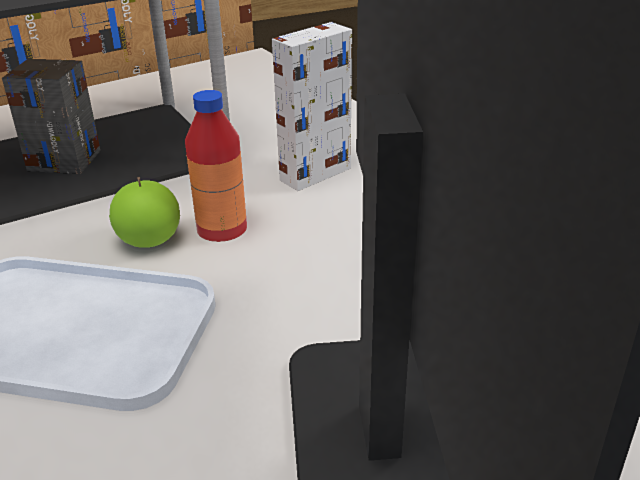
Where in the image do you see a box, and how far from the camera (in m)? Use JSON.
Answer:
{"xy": [52, 115], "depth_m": 0.898}

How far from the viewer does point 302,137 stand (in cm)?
87.5

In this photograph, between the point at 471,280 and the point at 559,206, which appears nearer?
the point at 559,206

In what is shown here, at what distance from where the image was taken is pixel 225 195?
78.8 cm

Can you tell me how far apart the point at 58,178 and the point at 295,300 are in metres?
0.397

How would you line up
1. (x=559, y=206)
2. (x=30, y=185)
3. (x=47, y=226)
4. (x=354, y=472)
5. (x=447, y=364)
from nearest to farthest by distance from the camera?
1. (x=559, y=206)
2. (x=447, y=364)
3. (x=354, y=472)
4. (x=47, y=226)
5. (x=30, y=185)

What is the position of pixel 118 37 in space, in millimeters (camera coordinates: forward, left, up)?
(1258, 348, 350)

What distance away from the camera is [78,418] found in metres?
0.603

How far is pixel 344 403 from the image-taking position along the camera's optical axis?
599 millimetres

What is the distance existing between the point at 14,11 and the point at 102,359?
377 mm

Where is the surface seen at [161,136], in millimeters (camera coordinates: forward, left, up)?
(1031, 224, 146)

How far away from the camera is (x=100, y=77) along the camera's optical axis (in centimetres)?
127.4

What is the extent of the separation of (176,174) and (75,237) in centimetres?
16.7

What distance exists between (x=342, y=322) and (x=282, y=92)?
0.303 m

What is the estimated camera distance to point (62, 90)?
0.879 m

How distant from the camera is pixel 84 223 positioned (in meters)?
0.856

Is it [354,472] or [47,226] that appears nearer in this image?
[354,472]

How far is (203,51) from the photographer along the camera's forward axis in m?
1.357
